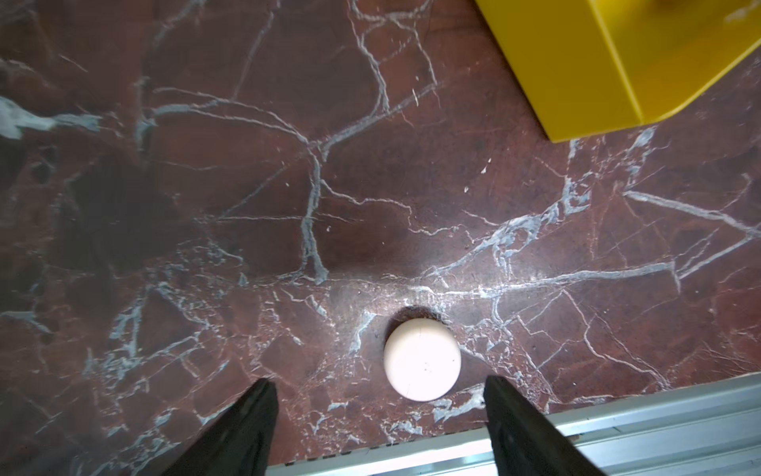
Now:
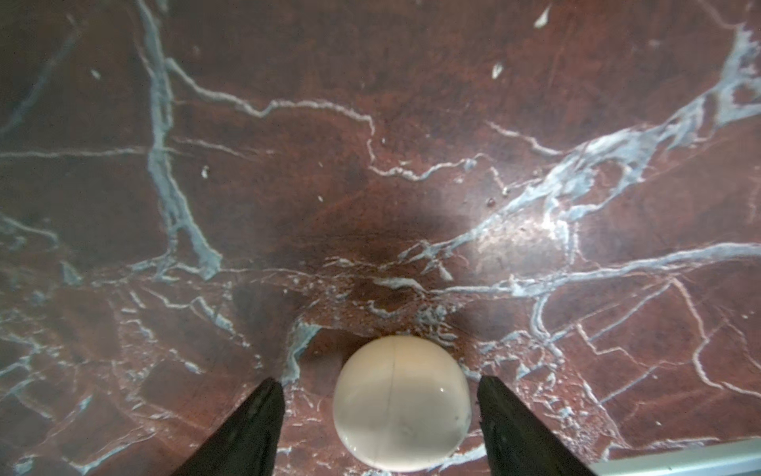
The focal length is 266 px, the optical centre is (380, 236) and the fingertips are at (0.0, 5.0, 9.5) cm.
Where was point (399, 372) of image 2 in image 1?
[423, 340]
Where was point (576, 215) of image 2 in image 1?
[508, 254]
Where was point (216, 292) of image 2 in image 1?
[321, 292]
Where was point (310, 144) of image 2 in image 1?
[381, 217]
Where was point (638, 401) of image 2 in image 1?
[559, 367]
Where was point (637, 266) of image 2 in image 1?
[543, 282]
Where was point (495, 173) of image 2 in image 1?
[468, 233]
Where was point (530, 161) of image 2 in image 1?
[484, 228]
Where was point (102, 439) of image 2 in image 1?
[225, 394]
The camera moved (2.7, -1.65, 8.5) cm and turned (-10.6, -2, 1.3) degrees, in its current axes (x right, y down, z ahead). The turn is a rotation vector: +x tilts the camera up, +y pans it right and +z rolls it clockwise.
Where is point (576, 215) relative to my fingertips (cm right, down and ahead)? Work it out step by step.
Same point in image 1: (508, 254)
Lens distortion: small
Without the rotation = (508, 254) rotated by (10.6, 2, -1.3) degrees = (520, 201)
Disparity in x = 520 - 576 = -56 px
Pixels from centre = 520 - 380 = 140 px
Depth = (focal length · move right - pixels from centre · move ahead) / disparity = (266 · 2.7 - 140 · 8.5) / (-56) = (718.2 - 1190) / (-56) = -471.8 / (-56) = 8.4 cm
Right of the camera = (x - centre x) · depth / focal length = (576 - 380) · 8.4 / 266 = 6.2 cm
Down from the camera = (y - centre y) · depth / focal length = (215 - 236) · 8.4 / 266 = -0.7 cm
From the fingertips = (right, down, depth) - fingertips = (6.2, -0.7, 8.4) - (0.0, 5.0, 9.5) = (6.2, -5.7, -1.1) cm
Is that point where the fingertips would close? no
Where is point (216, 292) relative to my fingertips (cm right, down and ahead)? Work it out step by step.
Same point in image 1: (321, 292)
Lens distortion: small
Without the rotation = (321, 292) rotated by (10.6, 2, -1.3) degrees = (333, 243)
Disparity in x = 333 - 216 = 117 px
Pixels from centre = 333 - 380 = -47 px
Depth = (focal length · move right - pixels from centre · move ahead) / disparity = (266 · 2.7 - (-47) · 8.5) / 117 = (718.2 - (-399.5)) / 117 = 1117.7 / 117 = 9.6 cm
Right of the camera = (x - centre x) · depth / focal length = (216 - 380) · 9.6 / 266 = -5.9 cm
Down from the camera = (y - centre y) · depth / focal length = (292 - 236) · 9.6 / 266 = 2.0 cm
From the fingertips = (right, down, depth) - fingertips = (-5.9, 2.0, 9.6) - (0.0, 5.0, 9.5) = (-5.9, -3.0, 0.1) cm
Is that point where the fingertips would close? no
